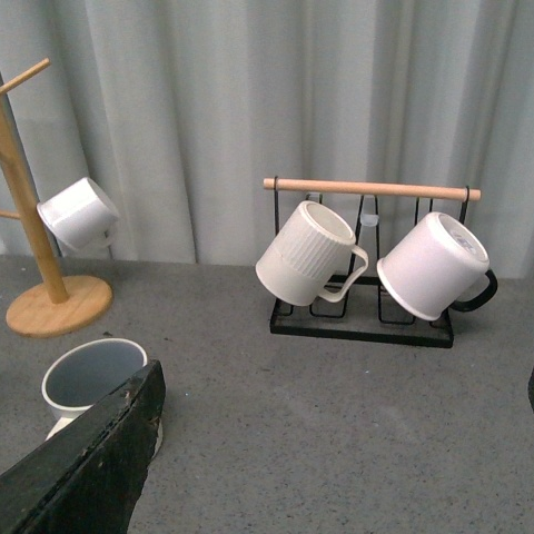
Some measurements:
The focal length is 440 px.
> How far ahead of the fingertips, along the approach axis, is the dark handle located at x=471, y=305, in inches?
13.7 in ahead.
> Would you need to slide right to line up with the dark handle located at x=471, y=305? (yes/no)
yes
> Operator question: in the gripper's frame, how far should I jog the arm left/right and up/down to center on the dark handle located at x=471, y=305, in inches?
It's 7.3 in to the right and 8.6 in down.
